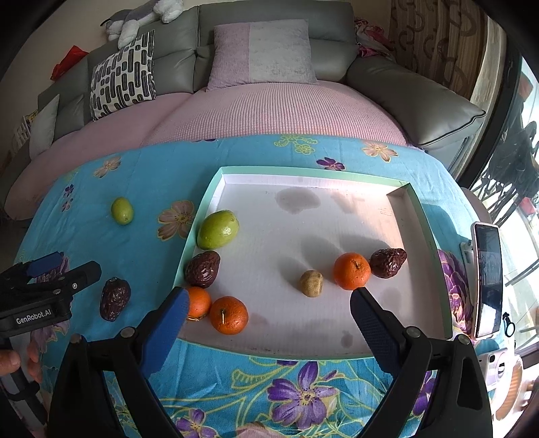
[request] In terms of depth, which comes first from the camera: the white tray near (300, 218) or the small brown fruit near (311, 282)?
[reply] small brown fruit
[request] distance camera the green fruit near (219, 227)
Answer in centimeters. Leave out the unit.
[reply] 21.9
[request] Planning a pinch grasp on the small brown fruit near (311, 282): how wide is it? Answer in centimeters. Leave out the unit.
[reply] 2.2
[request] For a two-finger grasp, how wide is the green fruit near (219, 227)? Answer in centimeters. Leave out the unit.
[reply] 5.1
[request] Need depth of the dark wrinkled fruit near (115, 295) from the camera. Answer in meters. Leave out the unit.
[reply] 0.177
